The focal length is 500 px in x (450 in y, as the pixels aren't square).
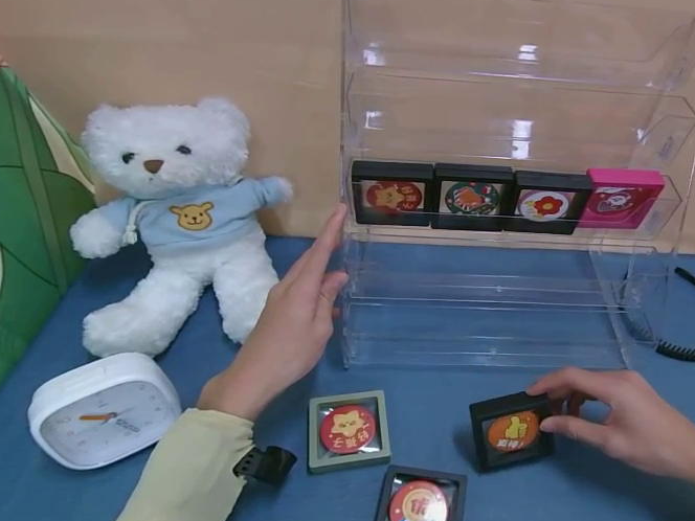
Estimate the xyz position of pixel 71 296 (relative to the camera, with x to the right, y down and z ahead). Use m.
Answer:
(-0.295, 0.044, 0.630)

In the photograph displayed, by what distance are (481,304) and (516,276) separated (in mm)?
70

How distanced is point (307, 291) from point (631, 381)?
0.277 meters

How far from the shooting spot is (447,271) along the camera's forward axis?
612mm

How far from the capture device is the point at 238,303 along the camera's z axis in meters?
0.536

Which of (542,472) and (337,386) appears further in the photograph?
(337,386)

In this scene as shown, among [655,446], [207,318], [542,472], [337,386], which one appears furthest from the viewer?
[207,318]

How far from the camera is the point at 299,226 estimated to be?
2.147ft

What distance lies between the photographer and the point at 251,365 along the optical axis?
40.1cm

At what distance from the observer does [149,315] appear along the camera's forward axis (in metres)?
0.533

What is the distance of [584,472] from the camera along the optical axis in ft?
1.402

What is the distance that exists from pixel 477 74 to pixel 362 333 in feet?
1.067

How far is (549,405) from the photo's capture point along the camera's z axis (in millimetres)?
425

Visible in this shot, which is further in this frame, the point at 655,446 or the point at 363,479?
the point at 363,479

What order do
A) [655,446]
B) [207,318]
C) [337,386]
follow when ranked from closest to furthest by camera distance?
[655,446] → [337,386] → [207,318]

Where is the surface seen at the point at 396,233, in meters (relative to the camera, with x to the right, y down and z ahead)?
(0.061, -0.038, 0.631)

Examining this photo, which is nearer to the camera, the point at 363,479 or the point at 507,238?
the point at 363,479

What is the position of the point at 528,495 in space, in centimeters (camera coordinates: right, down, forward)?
(15.8, 23.2, 42.1)

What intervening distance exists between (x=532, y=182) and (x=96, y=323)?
426mm

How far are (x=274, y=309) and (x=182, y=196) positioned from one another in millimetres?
209

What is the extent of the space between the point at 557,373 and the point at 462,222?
175 millimetres

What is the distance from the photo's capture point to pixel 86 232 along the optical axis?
563mm

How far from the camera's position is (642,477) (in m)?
0.416
